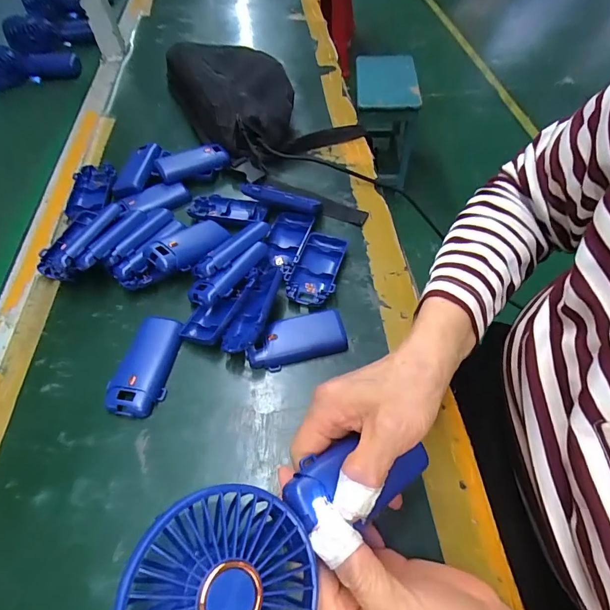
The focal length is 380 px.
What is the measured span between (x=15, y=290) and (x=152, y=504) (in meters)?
0.280

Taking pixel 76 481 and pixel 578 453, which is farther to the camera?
pixel 76 481

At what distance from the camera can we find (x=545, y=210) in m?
0.292

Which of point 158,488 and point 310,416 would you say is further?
point 158,488

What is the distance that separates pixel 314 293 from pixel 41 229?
1.125ft

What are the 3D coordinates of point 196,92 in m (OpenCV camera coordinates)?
(-0.148, -0.290, 0.516)

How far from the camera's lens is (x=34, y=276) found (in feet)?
1.334

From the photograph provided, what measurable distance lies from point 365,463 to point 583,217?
22.6 centimetres

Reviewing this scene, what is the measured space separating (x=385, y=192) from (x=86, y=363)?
1.561 meters

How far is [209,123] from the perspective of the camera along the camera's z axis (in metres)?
0.525

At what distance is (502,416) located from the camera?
1.189ft

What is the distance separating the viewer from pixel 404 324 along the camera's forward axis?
374mm

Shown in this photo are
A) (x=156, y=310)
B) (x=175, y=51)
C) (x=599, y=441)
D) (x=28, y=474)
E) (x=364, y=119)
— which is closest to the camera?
(x=599, y=441)

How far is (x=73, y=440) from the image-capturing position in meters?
0.313

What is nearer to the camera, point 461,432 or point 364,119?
point 461,432

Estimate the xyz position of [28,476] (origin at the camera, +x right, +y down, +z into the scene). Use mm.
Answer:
(-215, 133, 296)

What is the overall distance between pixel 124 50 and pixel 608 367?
3.053ft

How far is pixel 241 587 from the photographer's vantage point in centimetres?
16.3

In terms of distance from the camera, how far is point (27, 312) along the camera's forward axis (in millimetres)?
383

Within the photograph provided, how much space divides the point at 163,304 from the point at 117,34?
642 mm

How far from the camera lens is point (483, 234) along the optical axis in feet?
0.970

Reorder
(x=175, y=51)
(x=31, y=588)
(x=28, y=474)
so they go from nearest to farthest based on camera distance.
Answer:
(x=31, y=588) < (x=28, y=474) < (x=175, y=51)

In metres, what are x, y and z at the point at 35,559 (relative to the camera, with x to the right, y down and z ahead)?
(-0.189, 0.178, 0.267)
